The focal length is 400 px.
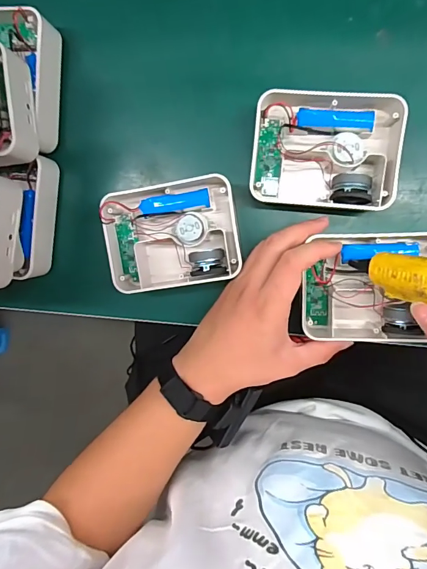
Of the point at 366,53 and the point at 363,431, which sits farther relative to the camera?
the point at 363,431

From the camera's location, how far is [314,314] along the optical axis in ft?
1.304

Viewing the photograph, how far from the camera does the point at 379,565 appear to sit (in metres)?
0.282

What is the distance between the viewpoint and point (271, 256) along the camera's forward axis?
352 mm

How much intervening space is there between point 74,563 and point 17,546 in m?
0.048

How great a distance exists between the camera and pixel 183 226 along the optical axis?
1.253ft

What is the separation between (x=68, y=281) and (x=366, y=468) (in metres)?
0.379

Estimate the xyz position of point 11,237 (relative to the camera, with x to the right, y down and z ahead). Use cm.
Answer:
(-17.4, -4.0, 34.0)

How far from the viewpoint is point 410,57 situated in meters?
0.373

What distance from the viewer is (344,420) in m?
0.478

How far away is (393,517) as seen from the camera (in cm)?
32.6

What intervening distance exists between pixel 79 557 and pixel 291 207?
356 millimetres

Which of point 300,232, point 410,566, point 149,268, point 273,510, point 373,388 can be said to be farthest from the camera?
point 373,388

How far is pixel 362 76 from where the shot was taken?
38.8cm

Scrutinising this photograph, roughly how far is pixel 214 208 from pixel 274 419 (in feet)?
0.800

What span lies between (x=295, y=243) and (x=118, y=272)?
0.175 meters

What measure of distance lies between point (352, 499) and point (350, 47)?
410mm

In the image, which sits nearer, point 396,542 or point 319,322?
point 396,542

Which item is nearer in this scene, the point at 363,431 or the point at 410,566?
the point at 410,566

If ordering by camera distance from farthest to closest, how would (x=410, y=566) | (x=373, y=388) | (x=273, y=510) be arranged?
(x=373, y=388) > (x=273, y=510) > (x=410, y=566)

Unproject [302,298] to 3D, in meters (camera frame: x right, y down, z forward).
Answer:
(0.082, 0.012, 0.377)

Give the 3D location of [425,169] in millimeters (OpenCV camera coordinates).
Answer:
(204, -111, 388)

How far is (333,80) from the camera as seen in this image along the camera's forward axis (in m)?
0.396
